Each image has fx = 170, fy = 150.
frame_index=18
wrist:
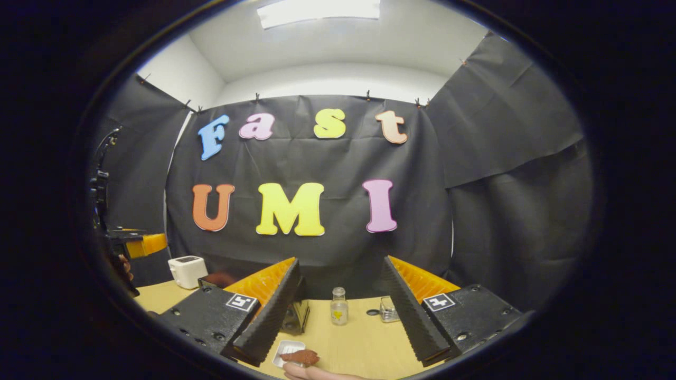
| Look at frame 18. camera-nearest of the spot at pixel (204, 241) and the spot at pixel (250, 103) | the spot at pixel (204, 241) |
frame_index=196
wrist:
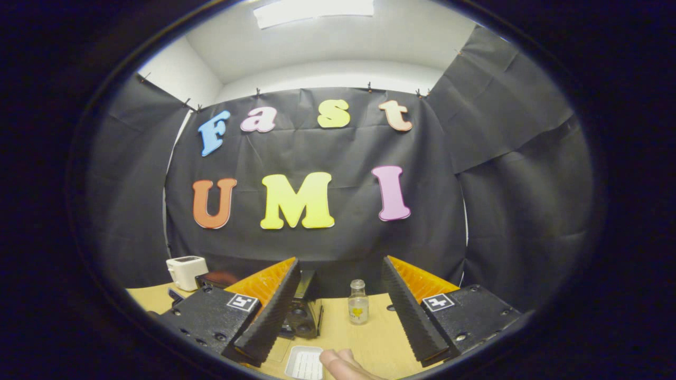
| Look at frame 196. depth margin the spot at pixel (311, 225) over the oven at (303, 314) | 447 mm |
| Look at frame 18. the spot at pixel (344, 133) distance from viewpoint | 962 mm |
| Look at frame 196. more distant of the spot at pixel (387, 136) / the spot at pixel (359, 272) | the spot at pixel (387, 136) |
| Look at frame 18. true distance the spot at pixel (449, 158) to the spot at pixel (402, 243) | 617 mm |
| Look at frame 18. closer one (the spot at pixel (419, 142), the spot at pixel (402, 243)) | the spot at pixel (402, 243) |
